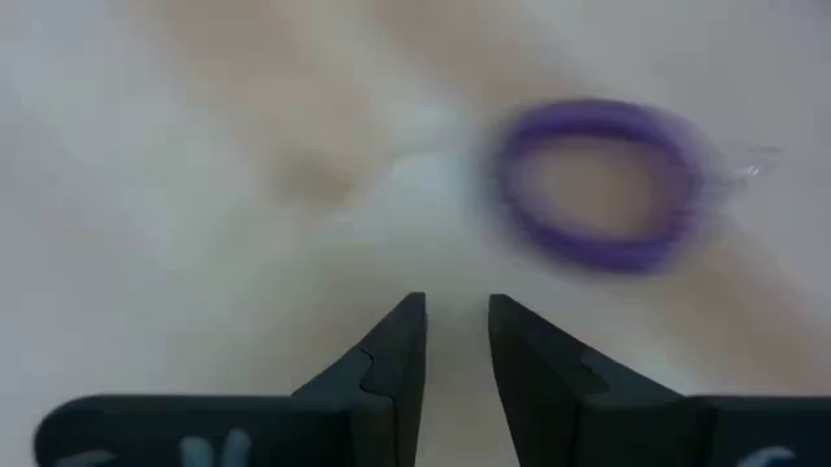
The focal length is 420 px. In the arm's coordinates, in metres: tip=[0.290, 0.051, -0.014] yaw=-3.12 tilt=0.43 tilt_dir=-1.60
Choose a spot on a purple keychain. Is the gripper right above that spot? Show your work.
Purple keychain: at (587, 117)
Where the gripper would land: (457, 306)
Gap right in the image ≈ 0.036 m
Gap up in the image ≈ 0.052 m
Image right, in the arm's axes = (cos(yaw), sin(yaw)) = (cos(-3.12), sin(-3.12)) = (-1.000, -0.022)
Image up, in the arm's axes = (-sin(yaw), cos(yaw)) = (0.022, -1.000)
Move = gap right · image right + gap up · image up = 0.036 · (-1.000, -0.022) + 0.052 · (0.022, -1.000) = (-0.035, -0.053) m
Goal = tip + move = (0.290, 0.051) + (-0.035, -0.053) = (0.255, -0.002) m
Length of the move = √((-0.035)² + (-0.053)²) = 0.064 m
Lined up (within 0.02 m)? 0.064 ≥ 0.02, so no
